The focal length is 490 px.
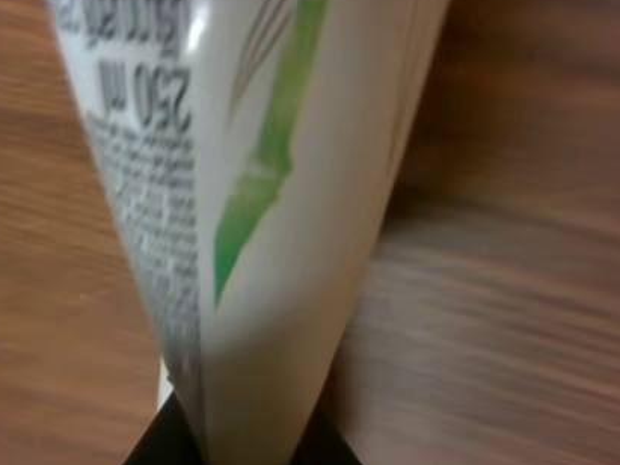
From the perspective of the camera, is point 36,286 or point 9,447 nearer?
point 36,286

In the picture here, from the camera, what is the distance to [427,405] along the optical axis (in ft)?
0.427

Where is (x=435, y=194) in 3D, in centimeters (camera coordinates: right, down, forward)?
(2.5, -0.8, 10.3)

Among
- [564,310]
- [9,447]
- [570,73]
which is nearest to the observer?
[570,73]

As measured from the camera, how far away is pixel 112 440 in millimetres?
163

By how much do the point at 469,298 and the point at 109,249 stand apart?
0.291ft

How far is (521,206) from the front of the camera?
0.102m

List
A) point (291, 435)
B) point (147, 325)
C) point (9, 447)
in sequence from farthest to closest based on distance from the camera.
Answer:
point (9, 447), point (147, 325), point (291, 435)

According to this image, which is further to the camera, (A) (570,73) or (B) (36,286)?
(B) (36,286)

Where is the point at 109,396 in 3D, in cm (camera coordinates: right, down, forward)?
(-6.5, 5.3, 15.2)

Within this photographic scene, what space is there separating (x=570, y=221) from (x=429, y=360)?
45mm

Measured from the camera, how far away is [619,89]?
89 mm

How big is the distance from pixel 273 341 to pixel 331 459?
0.017 metres

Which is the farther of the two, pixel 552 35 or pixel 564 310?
pixel 564 310

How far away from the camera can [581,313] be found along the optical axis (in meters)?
0.111

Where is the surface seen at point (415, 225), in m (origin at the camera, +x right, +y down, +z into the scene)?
(0.022, -0.001, 0.107)

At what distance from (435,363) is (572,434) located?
1.44 inches

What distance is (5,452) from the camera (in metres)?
0.181

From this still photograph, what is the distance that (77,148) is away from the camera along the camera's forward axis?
0.110 metres

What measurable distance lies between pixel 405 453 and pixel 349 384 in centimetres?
2.8

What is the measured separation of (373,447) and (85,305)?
0.091 meters

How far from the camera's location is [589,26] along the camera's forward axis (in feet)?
0.280

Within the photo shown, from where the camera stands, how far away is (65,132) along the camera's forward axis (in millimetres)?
109
